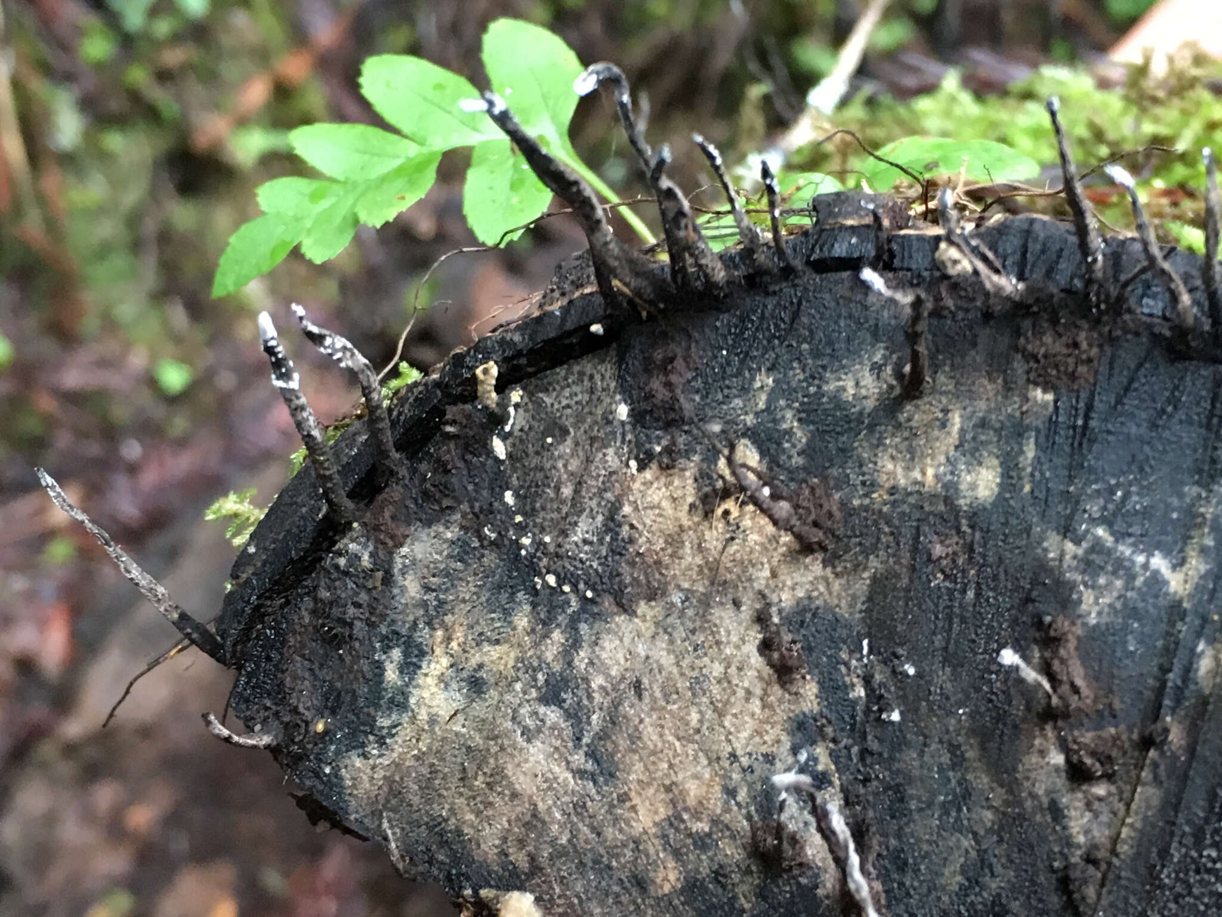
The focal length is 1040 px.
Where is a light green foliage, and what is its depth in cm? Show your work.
Location: (414, 151)
Edges: (216, 269), (579, 71)
Apparent size = √((579 - 216)² + (269 - 71)²) = 413 px
Physical size ≈ 6.8 cm
Distance from the camera = focal length · physical size / apparent size = 1040 · 6.8 / 413 = 17.1 cm
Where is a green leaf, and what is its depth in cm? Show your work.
Location: (949, 160)
Edges: (861, 165), (1037, 163)
Apparent size = √((1037 - 861)² + (165 - 163)²) = 176 px
Physical size ≈ 2.7 cm
Distance from the camera = focal length · physical size / apparent size = 1040 · 2.7 / 176 = 16.0 cm
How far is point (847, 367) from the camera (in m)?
0.124
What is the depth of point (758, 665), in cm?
12.5
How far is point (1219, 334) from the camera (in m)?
0.113
